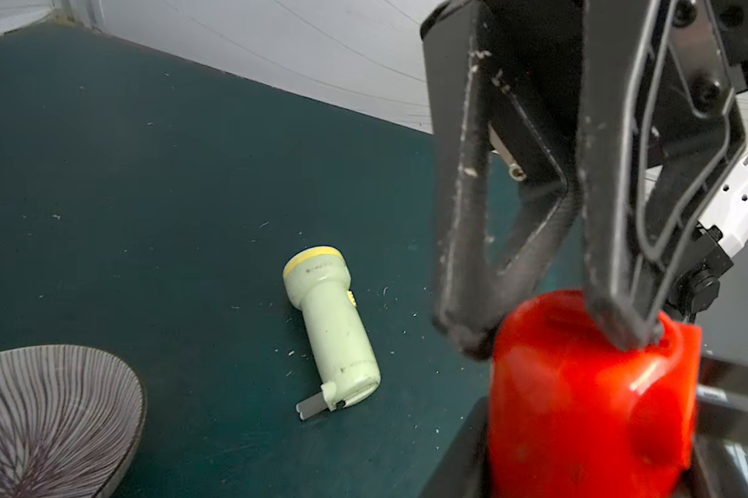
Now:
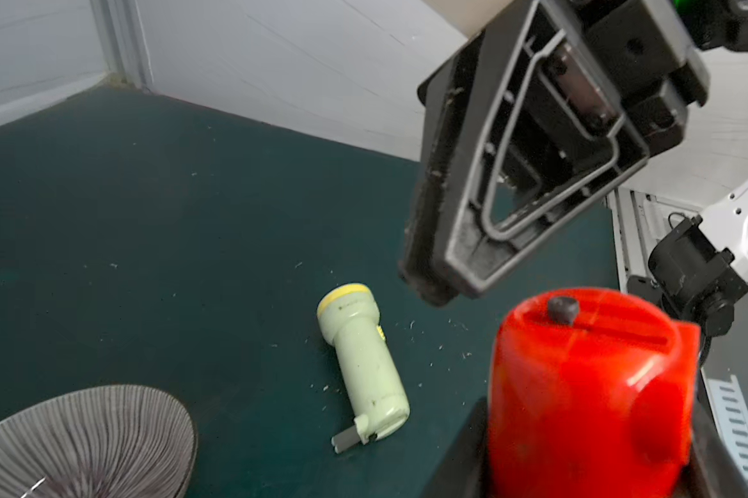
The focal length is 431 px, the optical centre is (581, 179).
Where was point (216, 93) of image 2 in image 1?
[176, 39]
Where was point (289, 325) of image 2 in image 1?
[252, 287]
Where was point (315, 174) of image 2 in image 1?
[283, 131]
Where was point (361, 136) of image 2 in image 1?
[335, 94]
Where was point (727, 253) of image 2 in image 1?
[715, 231]
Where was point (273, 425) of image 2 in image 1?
[233, 390]
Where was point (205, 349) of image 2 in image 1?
[159, 309]
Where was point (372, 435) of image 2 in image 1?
[340, 402]
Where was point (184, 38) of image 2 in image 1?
out of view
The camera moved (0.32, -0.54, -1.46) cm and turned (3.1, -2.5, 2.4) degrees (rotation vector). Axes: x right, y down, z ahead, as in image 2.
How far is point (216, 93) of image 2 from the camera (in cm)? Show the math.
Same point in image 1: (176, 39)
Lens distortion: small, but non-square pixels can throw off triangulation
Depth ≈ 66.2 cm
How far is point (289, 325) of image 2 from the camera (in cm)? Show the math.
Same point in image 1: (252, 287)
Lens distortion: small, but non-square pixels can throw off triangulation
Depth ≈ 38.6 cm
